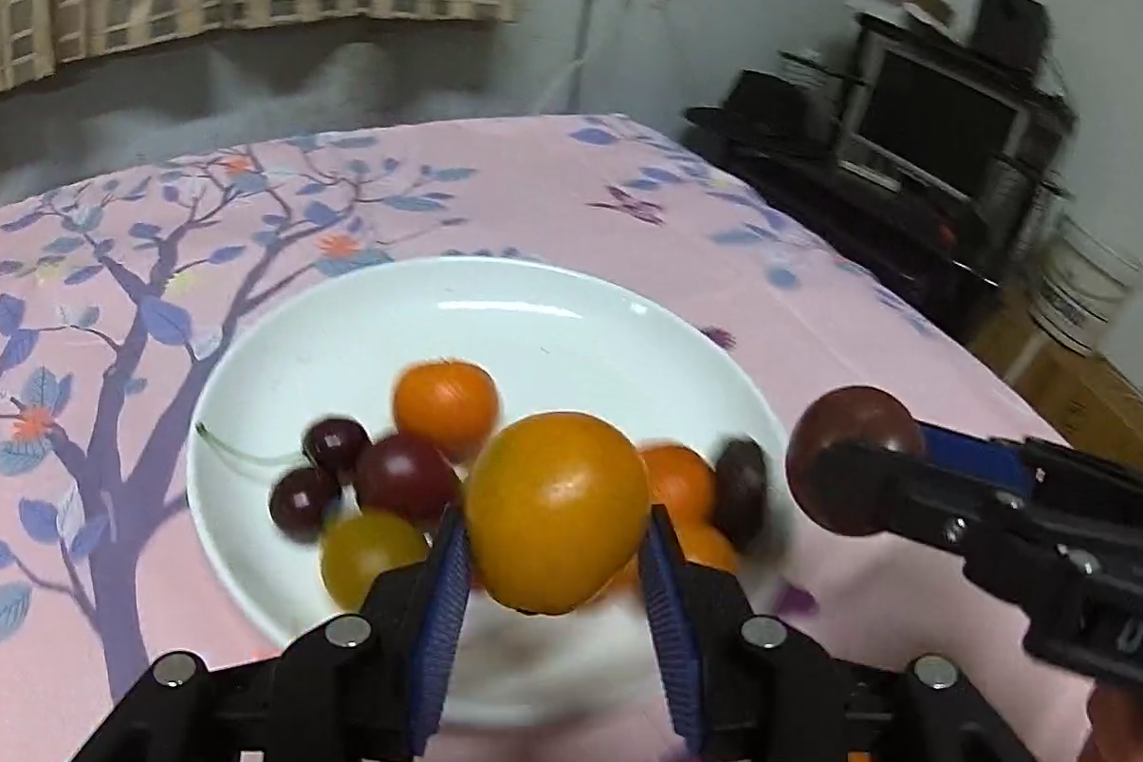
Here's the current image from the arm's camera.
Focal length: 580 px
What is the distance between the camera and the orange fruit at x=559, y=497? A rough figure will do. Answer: 10 centimetres
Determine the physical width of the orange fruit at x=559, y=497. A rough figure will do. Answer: 3 centimetres
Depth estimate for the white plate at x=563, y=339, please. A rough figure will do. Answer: 33 centimetres
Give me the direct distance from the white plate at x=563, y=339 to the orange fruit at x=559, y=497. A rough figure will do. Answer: 23 centimetres
